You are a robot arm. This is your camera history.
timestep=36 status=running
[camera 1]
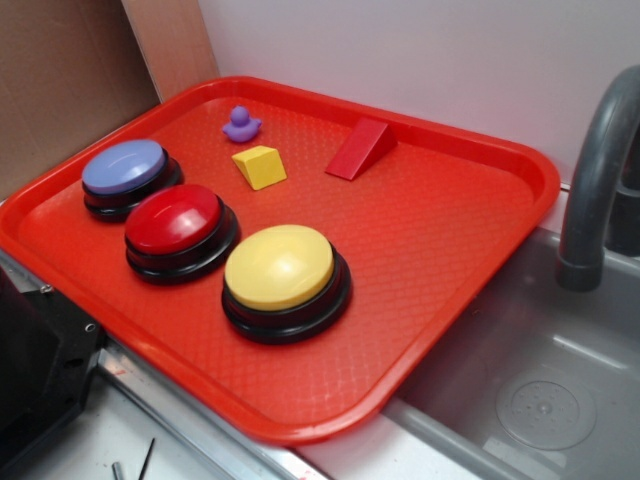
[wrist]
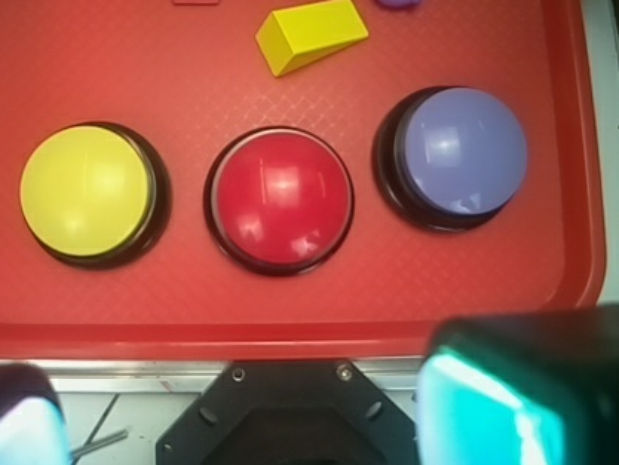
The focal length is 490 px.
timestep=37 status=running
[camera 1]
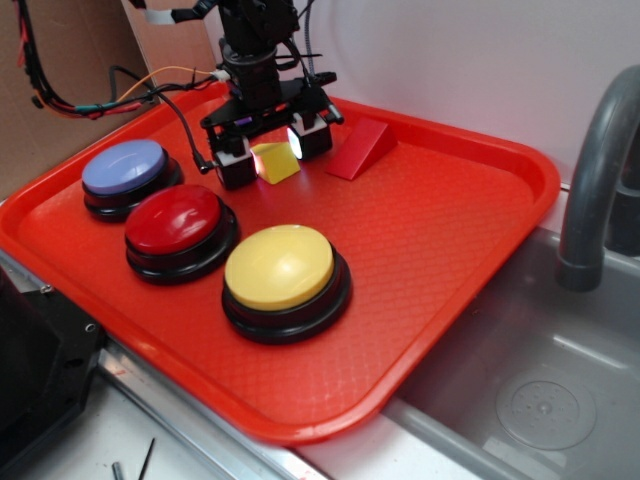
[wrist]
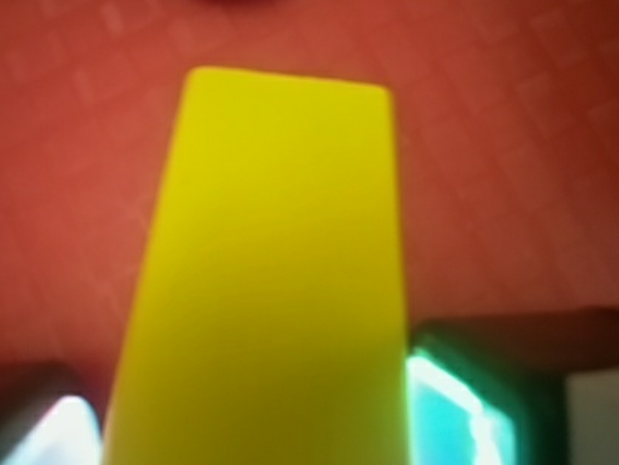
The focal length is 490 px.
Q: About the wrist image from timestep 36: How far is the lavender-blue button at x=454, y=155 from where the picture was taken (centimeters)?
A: It's 27.4 centimetres away.
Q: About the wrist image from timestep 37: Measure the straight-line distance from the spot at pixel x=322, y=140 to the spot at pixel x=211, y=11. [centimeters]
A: I get 2.7 centimetres.
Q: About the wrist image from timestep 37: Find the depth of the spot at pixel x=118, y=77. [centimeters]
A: Approximately 6.8 centimetres.
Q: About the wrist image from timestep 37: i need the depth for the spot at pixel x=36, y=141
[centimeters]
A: 6.6 centimetres or so.
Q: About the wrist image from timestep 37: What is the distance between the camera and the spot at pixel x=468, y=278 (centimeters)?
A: 7.2 centimetres or so.
